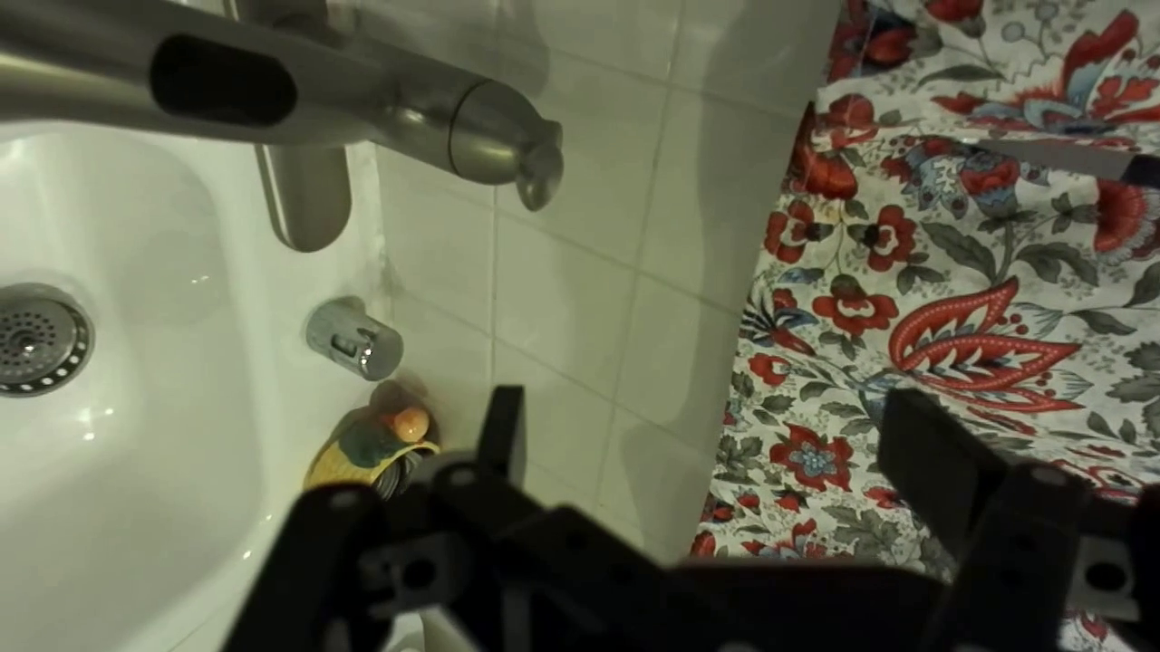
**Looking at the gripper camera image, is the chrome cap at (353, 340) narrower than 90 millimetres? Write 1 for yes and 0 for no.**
1

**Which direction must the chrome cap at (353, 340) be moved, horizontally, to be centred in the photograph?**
Right

